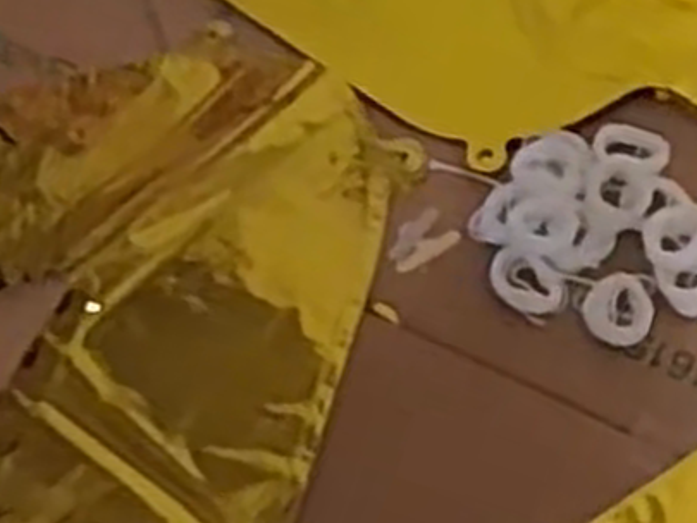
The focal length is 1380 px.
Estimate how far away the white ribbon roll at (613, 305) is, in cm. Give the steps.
Endpoints: (618, 271), (618, 349)
Real span ~ 2.9 cm
Span in the image = 349 - 271 = 78 px
Distance from the camera = focal length * real span / span in the image = 1380 * 2.9 / 78 = 51.3 cm
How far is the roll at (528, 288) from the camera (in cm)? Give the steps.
Endpoints: (490, 260), (564, 306)
Real span ~ 3.2 cm
Span in the image = sqrt((564 - 490)**2 + (306 - 260)**2) = 87 px
Distance from the camera = focal length * real span / span in the image = 1380 * 3.2 / 87 = 50.8 cm
